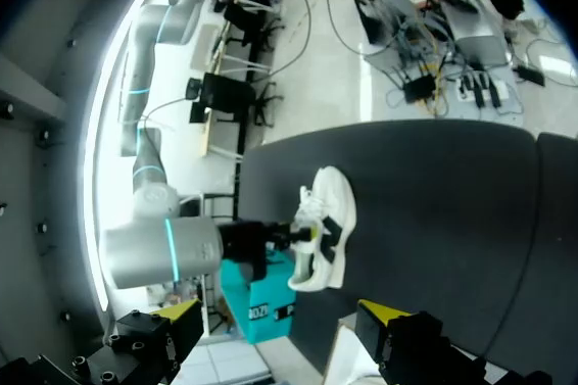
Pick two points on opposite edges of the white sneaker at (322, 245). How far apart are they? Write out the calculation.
Physical size ≈ 27.2 cm
Edges: (318, 290), (330, 167)
Apparent size = sqrt((330 - 318)^2 + (290 - 167)^2) = 124 px
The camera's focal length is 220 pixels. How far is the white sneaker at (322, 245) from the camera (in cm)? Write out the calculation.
Depth = focal length * physical size / apparent size = 220 * 27.2 / 124 = 48.3 cm
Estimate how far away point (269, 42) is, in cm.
252.9
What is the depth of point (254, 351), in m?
3.08
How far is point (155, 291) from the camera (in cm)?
311.8
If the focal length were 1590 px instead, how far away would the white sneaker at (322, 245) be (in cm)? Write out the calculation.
Depth = focal length * physical size / apparent size = 1590 * 27.2 / 124 = 348.8 cm
